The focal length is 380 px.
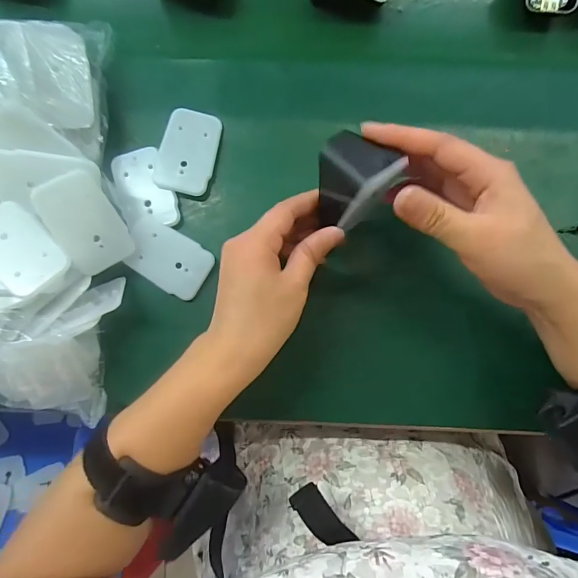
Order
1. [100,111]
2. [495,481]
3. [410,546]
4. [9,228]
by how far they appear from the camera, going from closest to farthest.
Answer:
1. [410,546]
2. [9,228]
3. [100,111]
4. [495,481]

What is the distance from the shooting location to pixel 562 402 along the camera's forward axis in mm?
242

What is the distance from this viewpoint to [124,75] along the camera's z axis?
318mm

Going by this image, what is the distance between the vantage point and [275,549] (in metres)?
0.297

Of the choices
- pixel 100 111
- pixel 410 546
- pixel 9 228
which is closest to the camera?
pixel 410 546

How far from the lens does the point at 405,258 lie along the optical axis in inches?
12.56

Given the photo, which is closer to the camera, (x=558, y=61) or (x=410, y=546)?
(x=410, y=546)

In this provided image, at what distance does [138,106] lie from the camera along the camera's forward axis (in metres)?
0.316

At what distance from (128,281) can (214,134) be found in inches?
5.42

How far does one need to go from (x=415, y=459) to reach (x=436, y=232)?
208 mm

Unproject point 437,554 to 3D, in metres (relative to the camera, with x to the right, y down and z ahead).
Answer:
(0.081, 0.144, 0.208)

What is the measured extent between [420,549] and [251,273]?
7.11 inches

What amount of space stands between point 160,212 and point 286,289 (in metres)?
0.135

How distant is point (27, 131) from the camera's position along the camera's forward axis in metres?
0.260

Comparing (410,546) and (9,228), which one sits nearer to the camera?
(410,546)

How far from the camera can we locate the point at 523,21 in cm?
33.9

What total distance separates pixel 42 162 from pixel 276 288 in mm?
186

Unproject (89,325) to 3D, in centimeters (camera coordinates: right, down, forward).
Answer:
(-14.3, 2.6, 27.6)

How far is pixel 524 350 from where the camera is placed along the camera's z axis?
0.282m

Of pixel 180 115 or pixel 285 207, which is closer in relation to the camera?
pixel 285 207

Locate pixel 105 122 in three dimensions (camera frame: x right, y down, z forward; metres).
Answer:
(-0.143, -0.130, 0.300)

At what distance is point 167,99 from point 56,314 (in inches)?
7.64

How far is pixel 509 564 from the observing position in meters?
0.197
